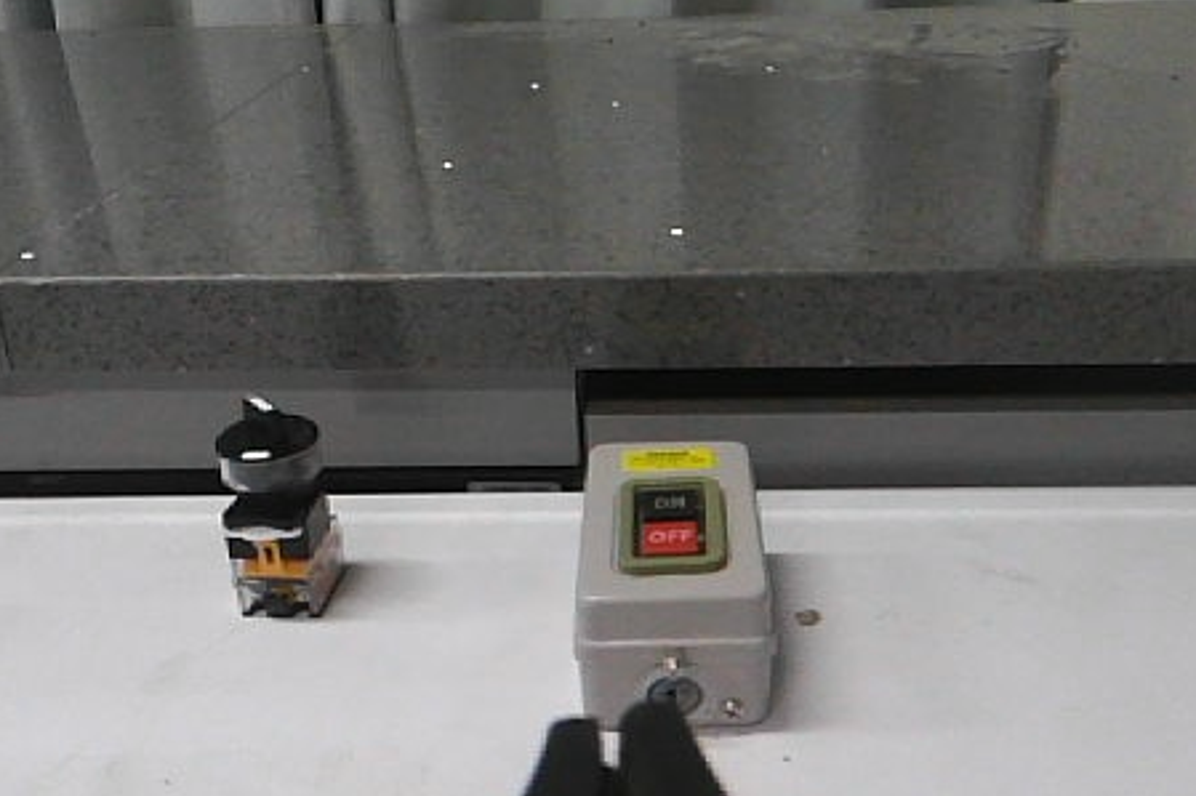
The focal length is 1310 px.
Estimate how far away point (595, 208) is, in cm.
56.4
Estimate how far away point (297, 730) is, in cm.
40.7
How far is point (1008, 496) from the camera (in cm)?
51.8
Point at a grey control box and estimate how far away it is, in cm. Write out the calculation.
Position in the image: (675, 592)
Endpoints: (579, 584), (768, 584)
Apparent span = 768 - 579 = 189 px
Real span ≈ 5.5 cm
Distance = focal length × real span / apparent span = 1310 × 5.5 / 189 = 38.1 cm
